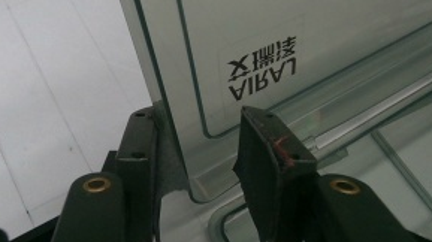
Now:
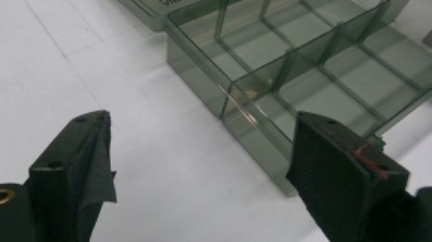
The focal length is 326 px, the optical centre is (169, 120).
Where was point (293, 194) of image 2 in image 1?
out of view
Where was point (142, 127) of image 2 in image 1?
out of view
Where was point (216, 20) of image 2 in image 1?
hidden
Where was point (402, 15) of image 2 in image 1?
out of view
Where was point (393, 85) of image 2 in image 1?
out of view
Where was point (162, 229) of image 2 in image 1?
out of view
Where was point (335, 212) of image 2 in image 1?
on the gripper
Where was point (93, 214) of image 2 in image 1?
on the gripper
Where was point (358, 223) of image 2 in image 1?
on the gripper
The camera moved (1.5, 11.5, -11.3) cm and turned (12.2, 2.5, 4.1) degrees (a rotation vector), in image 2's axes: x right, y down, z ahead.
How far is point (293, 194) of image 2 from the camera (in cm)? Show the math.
Same point in image 1: out of view, so can't triangulate
Depth by eye ≈ 18.5 cm
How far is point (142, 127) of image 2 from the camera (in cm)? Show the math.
Same point in image 1: out of view, so can't triangulate
Depth by eye ≈ 20.4 cm
